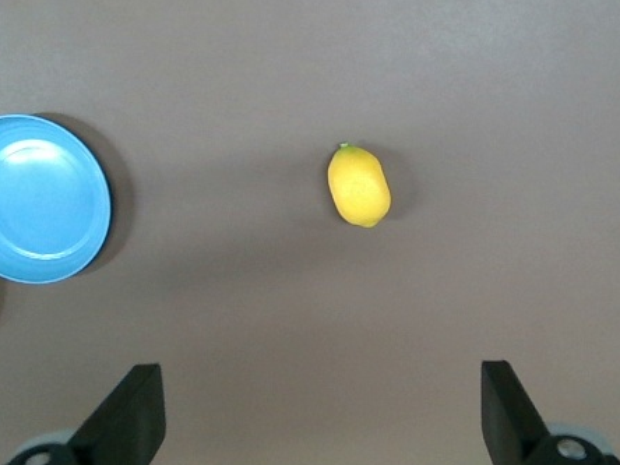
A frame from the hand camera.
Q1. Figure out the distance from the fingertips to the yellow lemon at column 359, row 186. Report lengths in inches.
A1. It's 15.1 in.

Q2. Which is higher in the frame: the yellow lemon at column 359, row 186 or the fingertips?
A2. In the frame, the yellow lemon at column 359, row 186 appears higher than the fingertips.

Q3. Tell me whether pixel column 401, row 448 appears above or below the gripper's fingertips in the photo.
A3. Pixel column 401, row 448 appears below the gripper's fingertips in the photo.

